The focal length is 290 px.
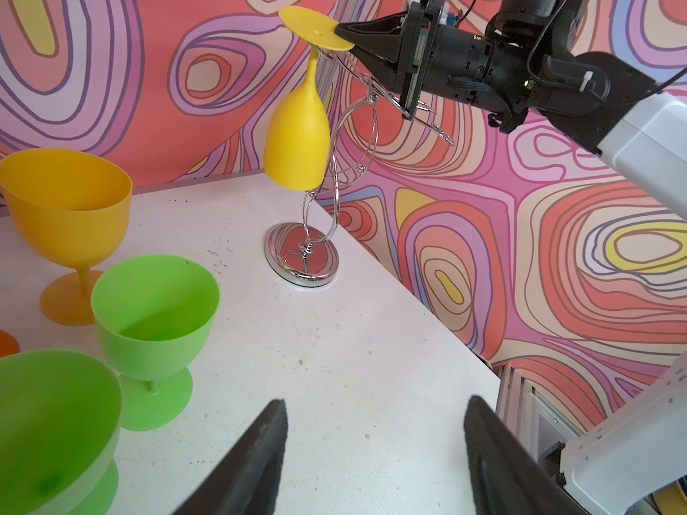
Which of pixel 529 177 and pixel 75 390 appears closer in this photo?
pixel 75 390

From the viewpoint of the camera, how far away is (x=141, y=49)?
434mm

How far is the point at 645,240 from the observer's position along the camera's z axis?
0.431 meters

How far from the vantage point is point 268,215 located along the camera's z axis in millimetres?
629

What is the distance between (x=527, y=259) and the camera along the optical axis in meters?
0.544

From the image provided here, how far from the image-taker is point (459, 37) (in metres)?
0.260

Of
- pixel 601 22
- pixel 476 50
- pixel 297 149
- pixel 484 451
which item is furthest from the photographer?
pixel 601 22

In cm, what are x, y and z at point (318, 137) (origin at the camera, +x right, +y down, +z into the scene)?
(-2.8, -13.5, 34.7)

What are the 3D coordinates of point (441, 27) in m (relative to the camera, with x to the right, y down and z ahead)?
(0.093, -0.203, 0.260)

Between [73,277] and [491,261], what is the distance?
26.71 inches

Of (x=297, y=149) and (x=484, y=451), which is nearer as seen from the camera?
(x=484, y=451)

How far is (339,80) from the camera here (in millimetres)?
674

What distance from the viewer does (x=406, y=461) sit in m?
0.410

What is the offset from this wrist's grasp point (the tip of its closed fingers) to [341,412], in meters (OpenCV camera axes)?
(-0.009, 0.157, 0.324)

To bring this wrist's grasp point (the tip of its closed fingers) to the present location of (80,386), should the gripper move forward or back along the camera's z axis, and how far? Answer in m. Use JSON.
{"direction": "forward", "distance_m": 0.120}

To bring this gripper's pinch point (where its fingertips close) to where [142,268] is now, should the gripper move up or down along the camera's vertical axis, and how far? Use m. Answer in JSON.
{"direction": "up", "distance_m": 0.041}

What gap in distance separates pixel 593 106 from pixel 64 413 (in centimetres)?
45.5

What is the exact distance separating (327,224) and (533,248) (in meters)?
0.443

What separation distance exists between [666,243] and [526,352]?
0.315 m

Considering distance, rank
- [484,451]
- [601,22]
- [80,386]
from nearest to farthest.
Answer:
[484,451] → [80,386] → [601,22]

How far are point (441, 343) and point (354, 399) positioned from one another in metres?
0.249

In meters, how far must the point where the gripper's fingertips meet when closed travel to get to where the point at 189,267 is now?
0.245

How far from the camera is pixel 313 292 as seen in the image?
54.2cm

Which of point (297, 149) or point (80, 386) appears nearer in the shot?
point (80, 386)

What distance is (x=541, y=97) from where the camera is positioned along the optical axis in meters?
0.239

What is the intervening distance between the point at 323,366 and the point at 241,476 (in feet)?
1.321

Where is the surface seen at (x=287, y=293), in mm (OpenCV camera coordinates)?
(-94, 58, 518)
